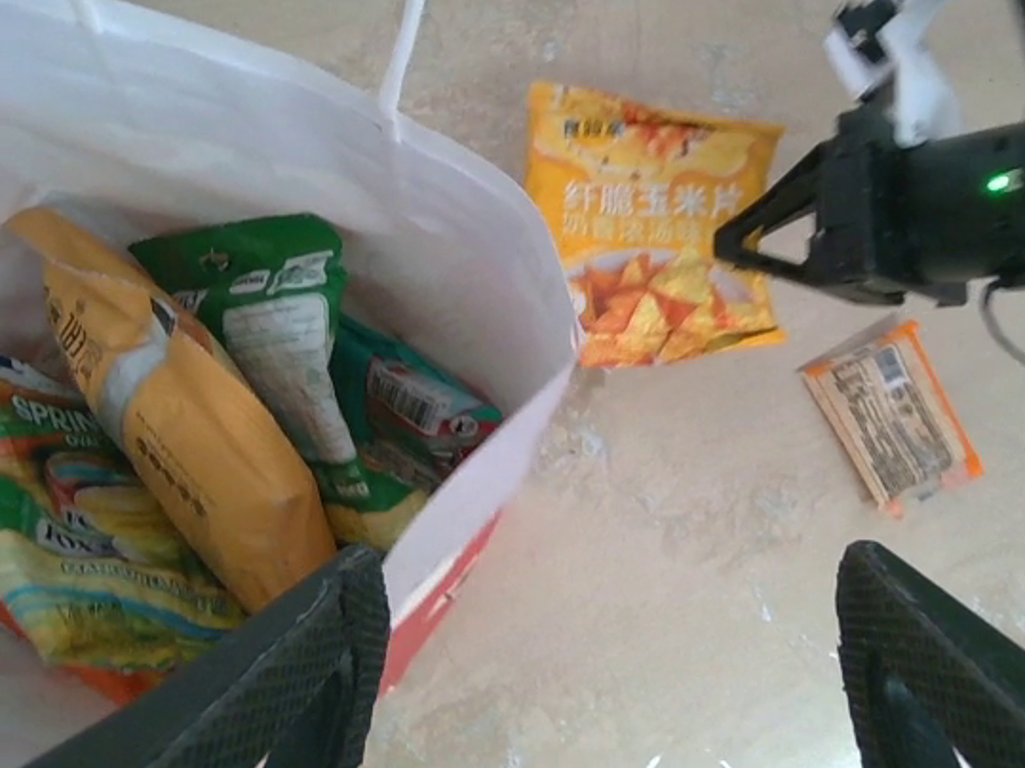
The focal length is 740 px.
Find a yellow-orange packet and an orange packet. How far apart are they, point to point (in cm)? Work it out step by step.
Yellow-orange packet: pixel (632, 185), depth ~ 37.4 cm
Orange packet: pixel (877, 386), depth ~ 44.8 cm
Gap across the image ~ 18.6 cm
Depth gap = 44.8 - 37.4 = 7.4 cm
Total distance = sqrt(gap across the image**2 + depth gap**2) = sqrt(18.6**2 + 7.4**2) = 20.0 cm
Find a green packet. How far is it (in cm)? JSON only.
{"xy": [263, 280], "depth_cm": 26.0}
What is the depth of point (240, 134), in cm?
20.0
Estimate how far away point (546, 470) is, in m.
0.41
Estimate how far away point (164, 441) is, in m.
0.22
